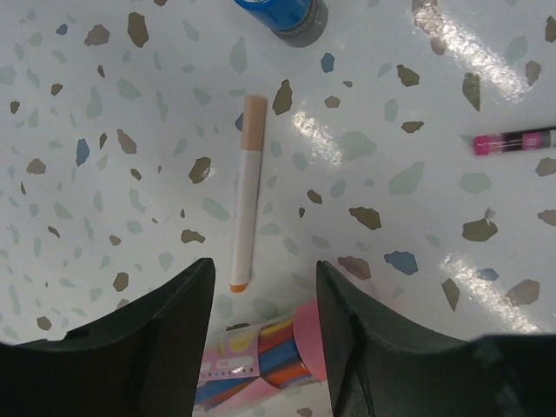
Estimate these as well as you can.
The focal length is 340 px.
The distance from the camera to the point at (300, 361) is 18cm.
Between the point at (329, 258) and the point at (337, 341), the object deeper in the scene is the point at (329, 258).
The point at (93, 334) lies at roughly 7cm from the camera.
Seen from the camera, the point at (517, 92) lies at a depth of 16cm.
The distance separating the point at (334, 191) and the point at (337, 341) is roughly 11cm.
